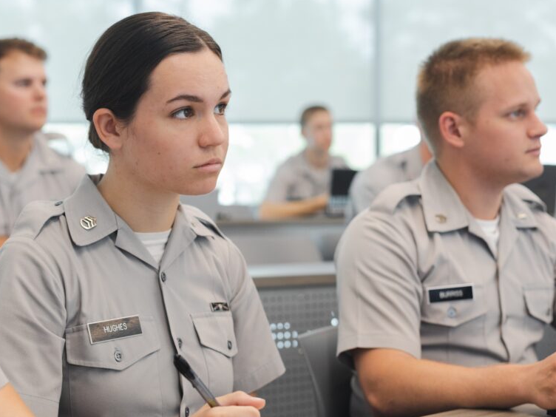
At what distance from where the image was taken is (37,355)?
52.9 inches

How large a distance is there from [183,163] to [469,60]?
0.88 m

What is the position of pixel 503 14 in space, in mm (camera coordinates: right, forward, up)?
(2149, 8239, 1846)

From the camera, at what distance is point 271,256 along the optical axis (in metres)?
3.32

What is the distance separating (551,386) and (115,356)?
725 millimetres

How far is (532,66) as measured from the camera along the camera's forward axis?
8165 millimetres

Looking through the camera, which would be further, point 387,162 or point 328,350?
point 387,162

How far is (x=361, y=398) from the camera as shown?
6.08ft

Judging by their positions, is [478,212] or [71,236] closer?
[71,236]

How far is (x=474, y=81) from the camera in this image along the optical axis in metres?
2.01

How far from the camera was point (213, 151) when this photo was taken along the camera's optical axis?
4.80 feet

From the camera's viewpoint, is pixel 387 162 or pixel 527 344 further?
pixel 387 162

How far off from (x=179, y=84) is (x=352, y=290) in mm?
643

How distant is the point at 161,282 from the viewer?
1499 millimetres

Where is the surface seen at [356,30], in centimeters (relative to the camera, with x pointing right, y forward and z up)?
(72, 795, 163)

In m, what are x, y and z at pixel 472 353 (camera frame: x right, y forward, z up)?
(0.42, 1.88, -0.32)

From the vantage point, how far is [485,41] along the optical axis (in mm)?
2039

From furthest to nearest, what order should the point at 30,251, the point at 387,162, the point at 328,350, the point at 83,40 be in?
the point at 83,40, the point at 387,162, the point at 328,350, the point at 30,251

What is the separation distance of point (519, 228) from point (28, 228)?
3.70 ft

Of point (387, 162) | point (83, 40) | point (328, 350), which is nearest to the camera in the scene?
point (328, 350)

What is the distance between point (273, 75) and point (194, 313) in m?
6.44

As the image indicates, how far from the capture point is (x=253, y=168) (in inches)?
305

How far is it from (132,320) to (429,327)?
2.34 ft
